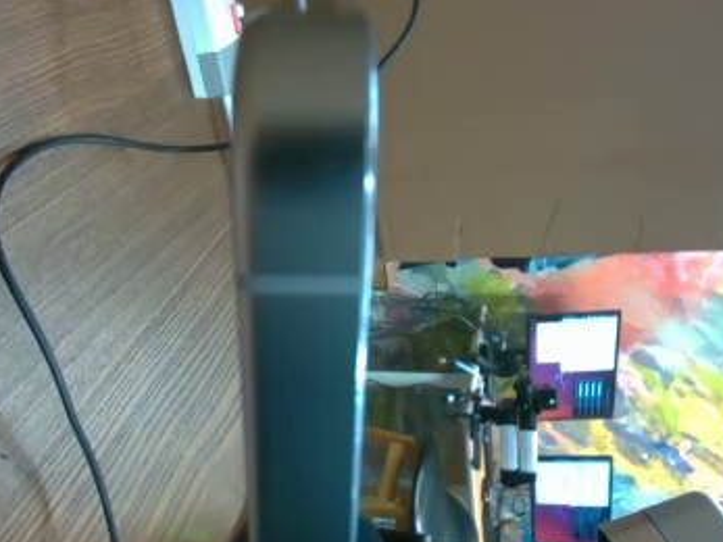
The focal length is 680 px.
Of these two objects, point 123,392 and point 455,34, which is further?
point 455,34

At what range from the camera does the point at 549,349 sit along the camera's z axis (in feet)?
8.11

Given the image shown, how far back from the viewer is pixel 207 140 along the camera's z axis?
468 millimetres

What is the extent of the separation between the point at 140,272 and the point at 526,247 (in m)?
0.64

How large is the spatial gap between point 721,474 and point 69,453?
2.95m

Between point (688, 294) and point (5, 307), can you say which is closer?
point (5, 307)

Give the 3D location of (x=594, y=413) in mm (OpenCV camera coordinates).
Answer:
(873, 540, 2577)

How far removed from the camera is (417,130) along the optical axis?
2.846 ft

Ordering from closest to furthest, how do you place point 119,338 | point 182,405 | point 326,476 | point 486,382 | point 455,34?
1. point 326,476
2. point 119,338
3. point 182,405
4. point 455,34
5. point 486,382

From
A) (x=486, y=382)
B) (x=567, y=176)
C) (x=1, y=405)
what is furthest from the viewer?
(x=486, y=382)

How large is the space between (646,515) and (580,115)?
75.5cm

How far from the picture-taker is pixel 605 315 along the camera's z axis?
246.8 cm

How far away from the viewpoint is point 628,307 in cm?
251.4

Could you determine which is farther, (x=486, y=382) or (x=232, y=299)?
(x=486, y=382)

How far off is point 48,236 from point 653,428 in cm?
275.7

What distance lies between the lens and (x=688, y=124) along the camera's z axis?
810 mm

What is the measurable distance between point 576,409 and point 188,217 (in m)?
2.36

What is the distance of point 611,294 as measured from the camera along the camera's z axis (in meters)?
2.50

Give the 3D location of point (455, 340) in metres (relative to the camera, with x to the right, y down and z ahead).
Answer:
(0.318, 0.243, 2.354)

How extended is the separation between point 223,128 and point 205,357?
0.547 ft

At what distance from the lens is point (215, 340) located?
1.573 ft

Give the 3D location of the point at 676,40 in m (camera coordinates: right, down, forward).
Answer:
(0.340, -0.249, 0.769)

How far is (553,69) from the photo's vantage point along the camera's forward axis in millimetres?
805
